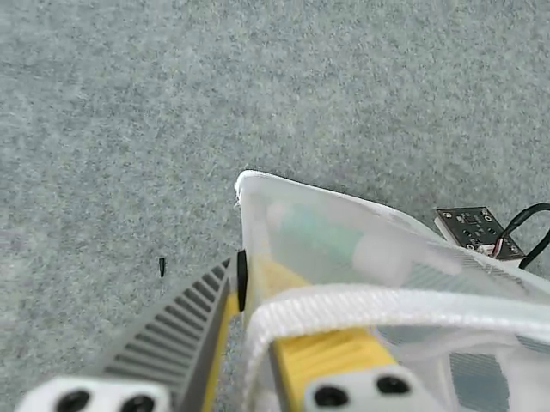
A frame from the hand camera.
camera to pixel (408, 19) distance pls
31.6 cm
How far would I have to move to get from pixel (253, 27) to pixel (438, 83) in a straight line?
15.7 cm
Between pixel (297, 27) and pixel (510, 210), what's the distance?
23.3 cm
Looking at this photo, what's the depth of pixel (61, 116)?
24.6 cm
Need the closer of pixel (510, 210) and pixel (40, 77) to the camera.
Pixel (40, 77)
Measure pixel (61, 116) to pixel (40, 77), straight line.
2.7 cm
